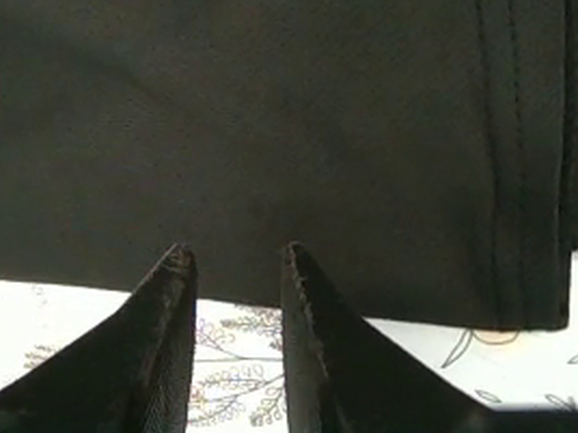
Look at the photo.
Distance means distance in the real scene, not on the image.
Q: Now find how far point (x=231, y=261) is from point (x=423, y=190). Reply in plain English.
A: Around 2.0 inches.
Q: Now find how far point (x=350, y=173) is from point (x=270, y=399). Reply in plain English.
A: Around 2.5 inches.
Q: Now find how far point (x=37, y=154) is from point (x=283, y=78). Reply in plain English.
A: Around 2.7 inches.
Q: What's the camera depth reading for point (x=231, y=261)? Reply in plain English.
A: Approximately 8.1 inches.
